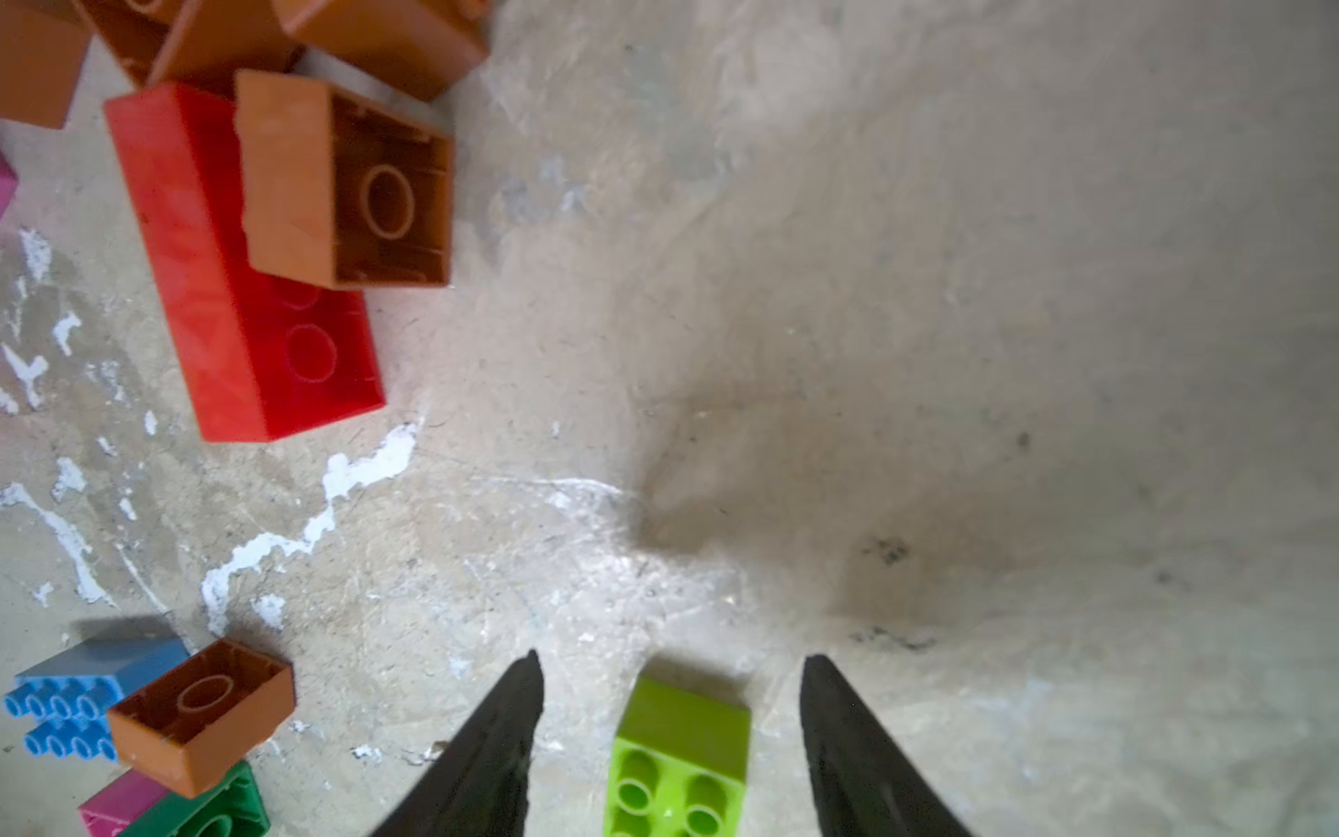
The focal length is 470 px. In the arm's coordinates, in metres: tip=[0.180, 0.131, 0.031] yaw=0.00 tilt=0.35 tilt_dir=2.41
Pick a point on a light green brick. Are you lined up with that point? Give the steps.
Light green brick: at (681, 754)
Going straight down, the gripper lands at: (695, 608)
Offset right in the image ≈ 0.000 m
Offset up in the image ≈ -0.025 m
Image right, in the arm's axes = (cos(yaw), sin(yaw)) = (cos(0.00), sin(0.00)) = (1.000, 0.000)
Image up, in the arm's axes = (-sin(yaw), cos(yaw)) = (0.000, 1.000)
Move = offset right × image right + offset up × image up = 0.000 × (1.000, 0.000) + (-0.025) × (0.000, 1.000) = (0.000, -0.025) m
New position = tip + move = (0.180, 0.131) + (0.000, -0.025) = (0.180, 0.106) m
Distance to move = √(0.000² + (-0.025)²) = 0.025 m
Lined up (within 0.02 m)? 0.025 ≥ 0.02, so no
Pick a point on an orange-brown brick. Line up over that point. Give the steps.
Orange-brown brick: at (340, 182)
Going straight down, the gripper lands at: (695, 608)
Offset right in the image ≈ -0.065 m
Offset up in the image ≈ 0.091 m
Image right, in the arm's axes = (cos(yaw), sin(yaw)) = (cos(0.00), sin(0.00)) = (1.000, 0.000)
Image up, in the arm's axes = (-sin(yaw), cos(yaw)) = (0.000, 1.000)
Move = offset right × image right + offset up × image up = -0.065 × (1.000, 0.000) + 0.091 × (0.000, 1.000) = (-0.065, 0.091) m
New position = tip + move = (0.180, 0.131) + (-0.065, 0.091) = (0.115, 0.222) m
Distance to move = √((-0.065)² + 0.091²) = 0.112 m
Lined up before moving (within 0.02 m)? 0.112 ≥ 0.02, so no
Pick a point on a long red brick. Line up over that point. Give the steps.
Long red brick: at (239, 276)
Going straight down, the gripper lands at: (695, 608)
Offset right in the image ≈ -0.088 m
Offset up in the image ≈ 0.075 m
Image right, in the arm's axes = (cos(yaw), sin(yaw)) = (cos(0.00), sin(0.00)) = (1.000, 0.000)
Image up, in the arm's axes = (-sin(yaw), cos(yaw)) = (0.000, 1.000)
Move = offset right × image right + offset up × image up = -0.088 × (1.000, 0.000) + 0.075 × (0.000, 1.000) = (-0.088, 0.075) m
New position = tip + move = (0.180, 0.131) + (-0.088, 0.075) = (0.092, 0.206) m
Distance to move = √((-0.088)² + 0.075²) = 0.116 m
Lined up before moving (within 0.02 m)? 0.116 ≥ 0.02, so no
